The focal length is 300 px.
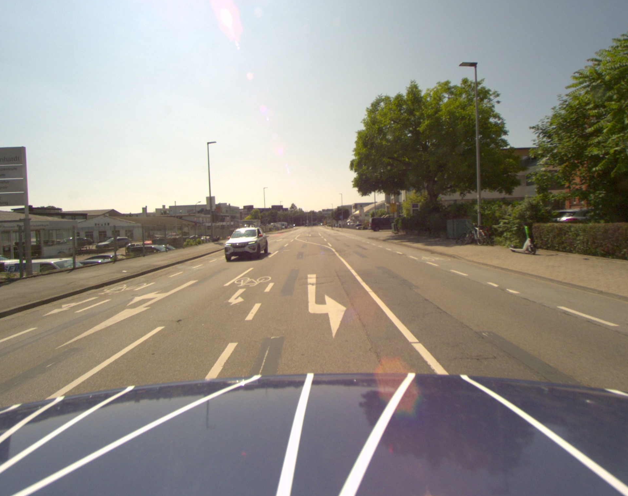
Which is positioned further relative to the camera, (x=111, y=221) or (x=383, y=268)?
(x=111, y=221)

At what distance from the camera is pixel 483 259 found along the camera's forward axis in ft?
39.0

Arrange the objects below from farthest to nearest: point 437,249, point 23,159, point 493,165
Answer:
1. point 493,165
2. point 437,249
3. point 23,159

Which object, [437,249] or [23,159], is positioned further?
[437,249]

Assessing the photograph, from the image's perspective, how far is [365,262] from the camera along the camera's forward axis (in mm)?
12290

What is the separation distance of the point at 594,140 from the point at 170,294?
14.5m

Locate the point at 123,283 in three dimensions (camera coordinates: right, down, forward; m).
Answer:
(-6.29, 1.15, 9.91)

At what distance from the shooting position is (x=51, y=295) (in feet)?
26.3

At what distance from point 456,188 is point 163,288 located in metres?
23.7

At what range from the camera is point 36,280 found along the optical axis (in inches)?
392

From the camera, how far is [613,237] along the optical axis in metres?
8.65

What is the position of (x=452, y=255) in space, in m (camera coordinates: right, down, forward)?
(6.07, 0.28, 13.22)

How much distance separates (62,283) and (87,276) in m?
1.39

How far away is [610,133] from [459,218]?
35.7 ft

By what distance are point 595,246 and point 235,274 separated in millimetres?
11472

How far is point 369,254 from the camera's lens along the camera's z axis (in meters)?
15.4

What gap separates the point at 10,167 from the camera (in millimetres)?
9941

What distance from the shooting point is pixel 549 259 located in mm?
10585

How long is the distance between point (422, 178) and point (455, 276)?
578 inches

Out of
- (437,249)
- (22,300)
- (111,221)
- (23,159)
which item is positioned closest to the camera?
(22,300)

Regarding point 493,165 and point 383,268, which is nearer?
point 383,268

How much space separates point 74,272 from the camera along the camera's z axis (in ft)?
37.8

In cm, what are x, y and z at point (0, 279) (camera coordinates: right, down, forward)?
(-1085, 105, 1037)
